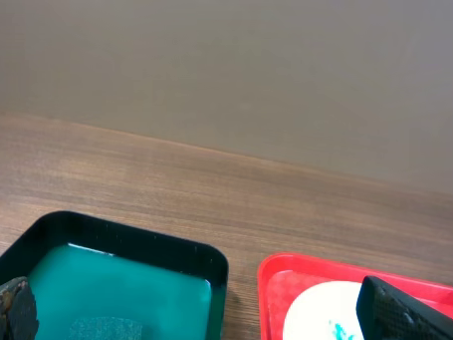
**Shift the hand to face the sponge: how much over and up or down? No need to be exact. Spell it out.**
left by sixty-four millimetres and down by one hundred twenty-seven millimetres

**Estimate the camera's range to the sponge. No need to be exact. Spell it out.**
two hundred twenty-seven millimetres

